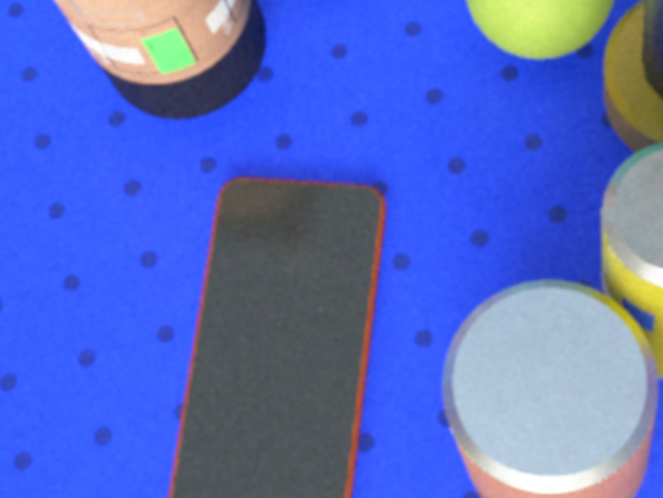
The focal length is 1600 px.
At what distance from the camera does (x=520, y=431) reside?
1.777 ft

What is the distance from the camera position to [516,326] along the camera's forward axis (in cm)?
55.3

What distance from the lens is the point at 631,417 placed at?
0.54m

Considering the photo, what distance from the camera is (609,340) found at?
546 millimetres

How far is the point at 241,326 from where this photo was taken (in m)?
0.68

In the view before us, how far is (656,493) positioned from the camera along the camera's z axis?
2.088 ft
